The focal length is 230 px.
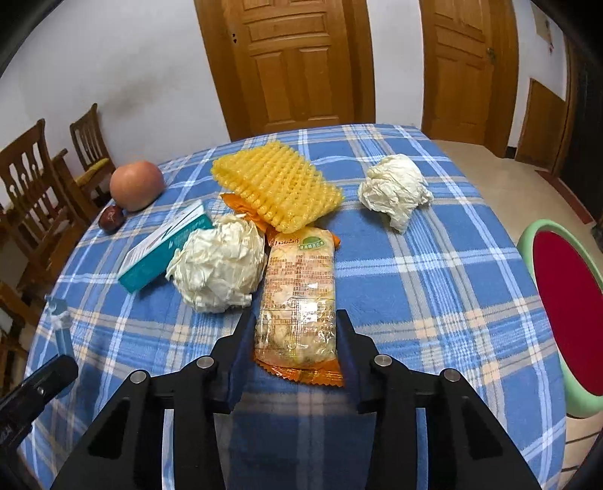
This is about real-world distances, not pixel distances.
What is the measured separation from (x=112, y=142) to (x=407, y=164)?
201.2 cm

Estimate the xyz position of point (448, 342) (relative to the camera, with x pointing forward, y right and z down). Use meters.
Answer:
(0.105, 0.086, 0.048)

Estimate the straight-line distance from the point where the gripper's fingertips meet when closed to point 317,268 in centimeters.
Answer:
3.2

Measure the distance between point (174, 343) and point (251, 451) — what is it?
0.08 meters

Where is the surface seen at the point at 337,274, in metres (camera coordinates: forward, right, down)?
(0.148, 0.026, 0.011)

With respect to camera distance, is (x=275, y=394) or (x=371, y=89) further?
(x=371, y=89)

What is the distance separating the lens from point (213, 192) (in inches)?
9.46

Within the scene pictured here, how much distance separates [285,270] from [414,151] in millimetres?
235

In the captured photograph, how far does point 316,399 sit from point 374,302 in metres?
0.07

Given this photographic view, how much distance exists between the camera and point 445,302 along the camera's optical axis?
120mm

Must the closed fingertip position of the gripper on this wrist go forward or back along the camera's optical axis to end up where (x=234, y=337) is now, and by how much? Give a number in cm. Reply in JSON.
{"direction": "back", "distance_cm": 3.5}

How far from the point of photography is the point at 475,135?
140.8 centimetres

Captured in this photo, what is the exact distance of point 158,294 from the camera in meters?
0.16

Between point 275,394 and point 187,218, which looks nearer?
point 275,394

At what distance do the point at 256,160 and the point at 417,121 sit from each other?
164.6cm

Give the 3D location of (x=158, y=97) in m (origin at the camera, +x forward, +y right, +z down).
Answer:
(1.059, -0.912, -1.054)

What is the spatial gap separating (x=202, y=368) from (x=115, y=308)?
15.1 centimetres

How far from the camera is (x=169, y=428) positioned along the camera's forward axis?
91 millimetres

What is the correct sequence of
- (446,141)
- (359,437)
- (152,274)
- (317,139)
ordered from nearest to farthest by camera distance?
(359,437)
(152,274)
(317,139)
(446,141)

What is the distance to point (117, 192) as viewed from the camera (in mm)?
220

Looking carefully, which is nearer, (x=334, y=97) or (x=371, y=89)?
(x=371, y=89)

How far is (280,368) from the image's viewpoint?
0.354 feet

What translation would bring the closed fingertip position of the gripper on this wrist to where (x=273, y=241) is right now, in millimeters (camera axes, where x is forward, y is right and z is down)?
(16, -16, -47)

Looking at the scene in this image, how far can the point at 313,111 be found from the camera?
4.728 feet

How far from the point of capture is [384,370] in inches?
2.77

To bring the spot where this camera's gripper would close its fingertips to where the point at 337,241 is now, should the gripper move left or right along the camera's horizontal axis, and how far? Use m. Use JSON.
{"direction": "right", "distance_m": 0.027}

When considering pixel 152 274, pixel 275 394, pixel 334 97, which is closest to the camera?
pixel 275 394
